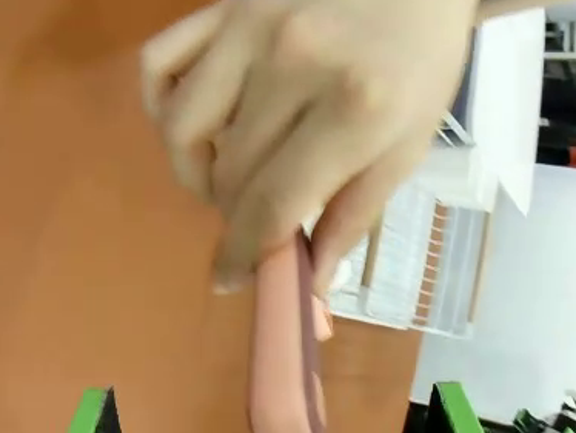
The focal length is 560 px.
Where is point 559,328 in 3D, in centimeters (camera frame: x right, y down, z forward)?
(82.8, 33.1, 153.9)

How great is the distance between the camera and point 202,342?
610mm

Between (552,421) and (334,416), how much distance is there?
1.307 feet

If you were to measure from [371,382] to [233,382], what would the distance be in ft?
1.21

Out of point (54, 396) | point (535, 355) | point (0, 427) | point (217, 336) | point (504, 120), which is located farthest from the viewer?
point (535, 355)

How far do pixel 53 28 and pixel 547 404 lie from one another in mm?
1624

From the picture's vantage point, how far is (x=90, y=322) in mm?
492

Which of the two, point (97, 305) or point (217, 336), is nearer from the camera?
point (97, 305)

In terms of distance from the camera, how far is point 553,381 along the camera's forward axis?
4.957 ft

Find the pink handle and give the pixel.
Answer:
[284, 359]

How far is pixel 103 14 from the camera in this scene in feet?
1.56

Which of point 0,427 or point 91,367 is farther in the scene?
point 91,367

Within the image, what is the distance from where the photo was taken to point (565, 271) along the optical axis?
5.153ft

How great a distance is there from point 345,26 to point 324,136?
45mm

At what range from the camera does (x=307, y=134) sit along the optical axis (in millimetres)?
217

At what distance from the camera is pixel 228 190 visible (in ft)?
0.78

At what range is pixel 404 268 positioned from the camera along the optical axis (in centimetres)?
100.0

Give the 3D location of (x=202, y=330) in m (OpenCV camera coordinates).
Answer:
(-0.095, 0.126, 0.608)
